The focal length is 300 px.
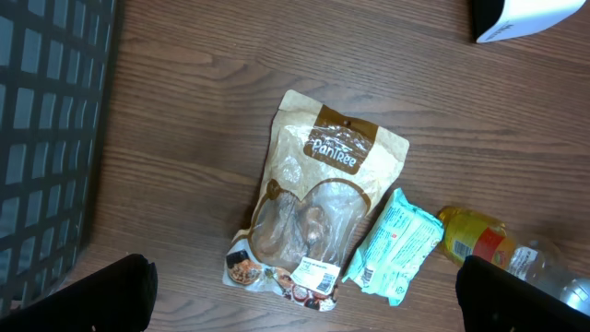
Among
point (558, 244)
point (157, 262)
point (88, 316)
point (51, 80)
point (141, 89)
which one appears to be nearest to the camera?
point (88, 316)

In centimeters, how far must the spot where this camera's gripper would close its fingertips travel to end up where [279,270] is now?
24.5

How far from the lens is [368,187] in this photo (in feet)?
1.128

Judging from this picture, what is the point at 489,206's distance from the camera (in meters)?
0.372

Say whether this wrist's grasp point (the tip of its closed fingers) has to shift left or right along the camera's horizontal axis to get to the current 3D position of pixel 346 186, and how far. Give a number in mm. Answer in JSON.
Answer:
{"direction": "right", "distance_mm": 57}

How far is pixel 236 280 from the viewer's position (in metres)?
0.324

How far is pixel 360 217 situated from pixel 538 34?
30.4 centimetres

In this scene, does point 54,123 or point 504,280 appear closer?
point 504,280

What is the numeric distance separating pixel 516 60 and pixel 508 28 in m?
0.060

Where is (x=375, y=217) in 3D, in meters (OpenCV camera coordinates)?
(0.095, 0.061, 0.362)

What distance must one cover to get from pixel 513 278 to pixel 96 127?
336mm

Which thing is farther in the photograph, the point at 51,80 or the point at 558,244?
the point at 558,244

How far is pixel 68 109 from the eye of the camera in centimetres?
23.5

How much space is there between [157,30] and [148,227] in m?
0.220

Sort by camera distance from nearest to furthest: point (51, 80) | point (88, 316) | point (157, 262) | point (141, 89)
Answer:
point (88, 316), point (51, 80), point (141, 89), point (157, 262)

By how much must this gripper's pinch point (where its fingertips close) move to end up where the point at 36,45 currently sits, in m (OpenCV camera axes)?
(-0.164, -0.110, 0.092)

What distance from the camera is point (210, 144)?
0.339 metres

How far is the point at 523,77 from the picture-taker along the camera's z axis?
0.357 metres

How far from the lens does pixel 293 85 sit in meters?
0.339

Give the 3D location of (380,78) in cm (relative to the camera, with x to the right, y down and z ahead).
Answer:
(9.6, -10.2, 34.6)

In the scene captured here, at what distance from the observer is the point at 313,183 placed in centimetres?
33.1

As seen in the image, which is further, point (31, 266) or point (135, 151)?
point (135, 151)

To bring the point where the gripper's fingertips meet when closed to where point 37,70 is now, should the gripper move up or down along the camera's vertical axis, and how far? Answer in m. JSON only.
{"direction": "up", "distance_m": 0.096}

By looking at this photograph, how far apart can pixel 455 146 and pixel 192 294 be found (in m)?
0.365

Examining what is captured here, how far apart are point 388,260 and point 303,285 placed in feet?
0.333

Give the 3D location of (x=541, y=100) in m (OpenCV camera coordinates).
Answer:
(0.299, -0.082, 0.362)

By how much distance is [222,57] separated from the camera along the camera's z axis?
33.1 cm
